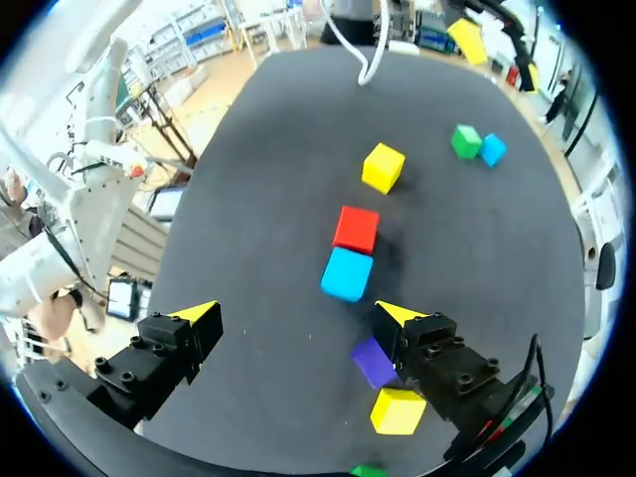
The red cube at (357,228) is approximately 3.0 cm in width.
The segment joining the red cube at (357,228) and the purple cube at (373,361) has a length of 9.7 cm.
